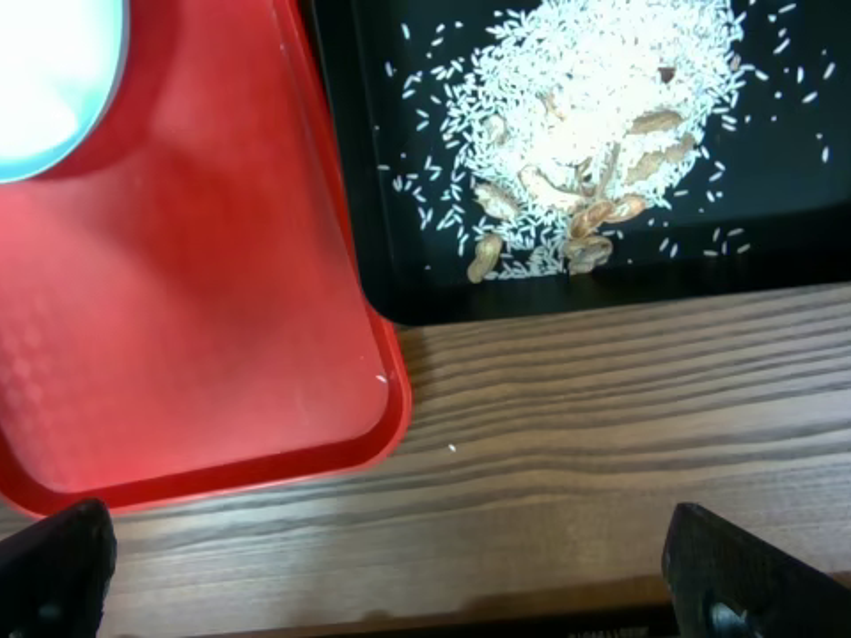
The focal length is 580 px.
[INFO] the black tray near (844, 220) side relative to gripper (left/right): right
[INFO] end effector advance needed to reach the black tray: 189 mm
